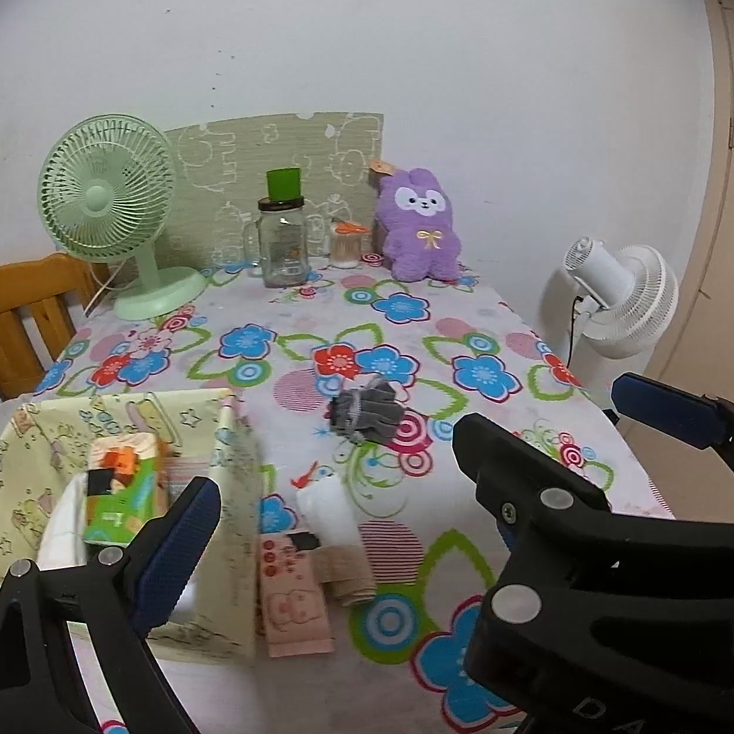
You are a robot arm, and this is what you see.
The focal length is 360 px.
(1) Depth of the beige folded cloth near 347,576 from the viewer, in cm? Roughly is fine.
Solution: It's roughly 21 cm from the lens.
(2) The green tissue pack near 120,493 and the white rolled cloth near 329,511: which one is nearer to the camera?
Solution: The green tissue pack is closer.
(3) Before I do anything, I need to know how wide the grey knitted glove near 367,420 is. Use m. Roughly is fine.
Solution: I'd say 0.06 m.
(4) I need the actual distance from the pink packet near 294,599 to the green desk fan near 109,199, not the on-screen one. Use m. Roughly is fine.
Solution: Estimated: 0.48 m.
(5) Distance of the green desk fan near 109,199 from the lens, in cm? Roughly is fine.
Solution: That's 34 cm.
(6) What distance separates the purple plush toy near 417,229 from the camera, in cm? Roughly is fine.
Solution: Estimated at 56 cm.
